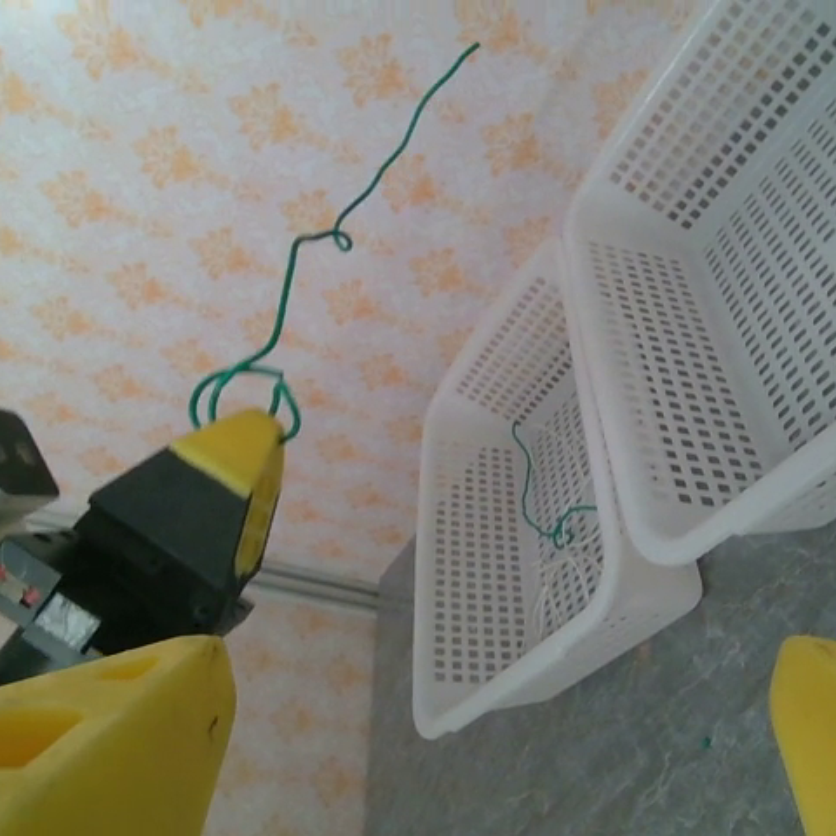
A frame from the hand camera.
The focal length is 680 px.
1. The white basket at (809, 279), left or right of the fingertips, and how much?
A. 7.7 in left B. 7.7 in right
B. 7.7 in right
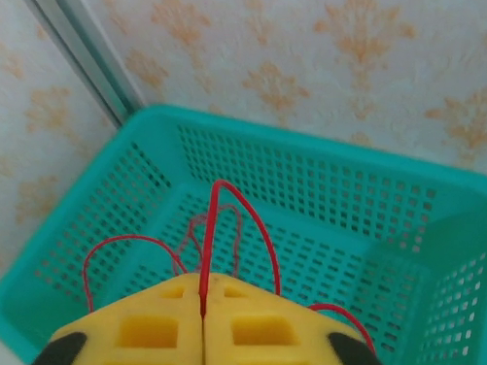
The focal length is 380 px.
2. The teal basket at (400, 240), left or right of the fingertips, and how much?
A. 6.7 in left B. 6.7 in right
B. 6.7 in right
